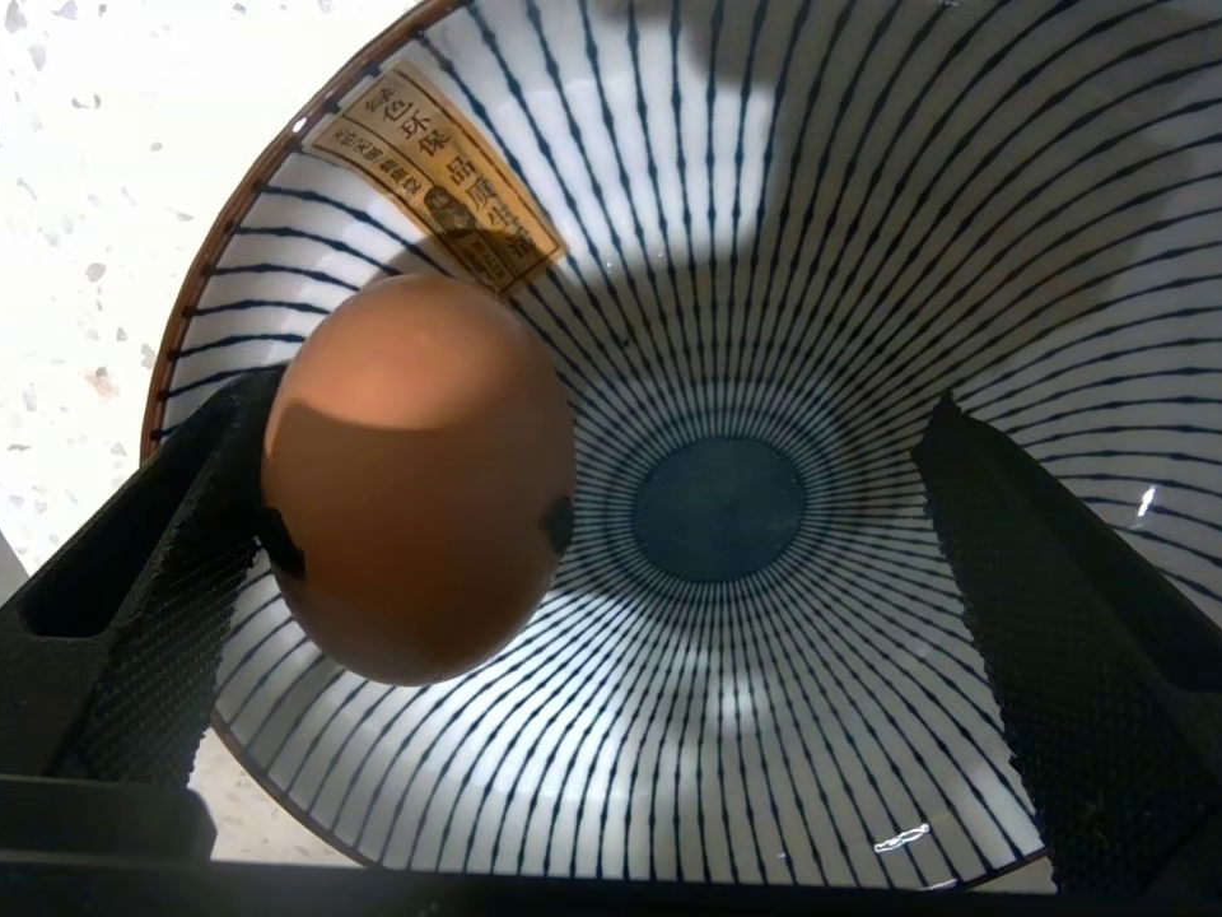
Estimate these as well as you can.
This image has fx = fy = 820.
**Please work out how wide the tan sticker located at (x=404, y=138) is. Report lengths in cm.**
1.5 cm

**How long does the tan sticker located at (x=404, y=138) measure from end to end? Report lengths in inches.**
1.4 in

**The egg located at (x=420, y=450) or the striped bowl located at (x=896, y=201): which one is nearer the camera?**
the egg

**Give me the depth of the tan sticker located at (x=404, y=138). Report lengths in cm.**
11.2 cm

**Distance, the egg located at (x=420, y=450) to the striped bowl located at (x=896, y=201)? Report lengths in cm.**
8.0 cm

